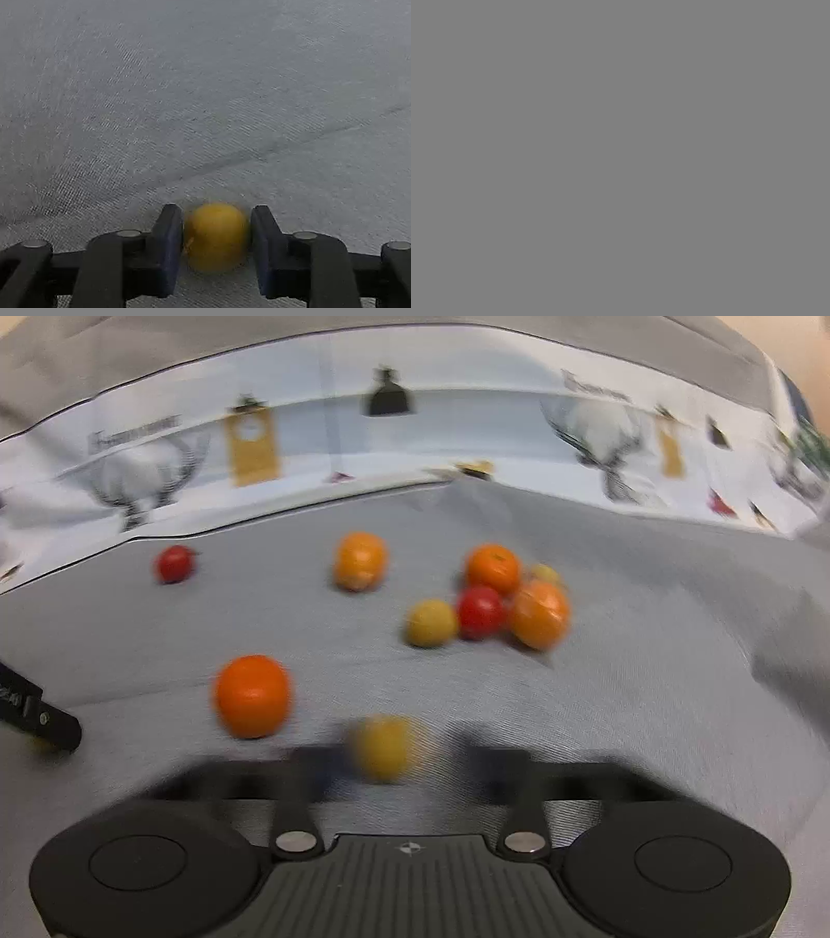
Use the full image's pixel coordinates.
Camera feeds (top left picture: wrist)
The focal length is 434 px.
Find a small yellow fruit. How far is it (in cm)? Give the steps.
Pixel: (217, 244)
Opposite edges: (217, 202), (217, 272)
Span in the image = 272 − 202 = 70 px
Actual span ≈ 2.4 cm
Distance from the camera = focal length × actual span / span in the image = 434 × 2.4 / 70 = 14.9 cm
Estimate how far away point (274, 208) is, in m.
0.169
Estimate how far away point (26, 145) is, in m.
0.186
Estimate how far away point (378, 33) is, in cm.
20.4
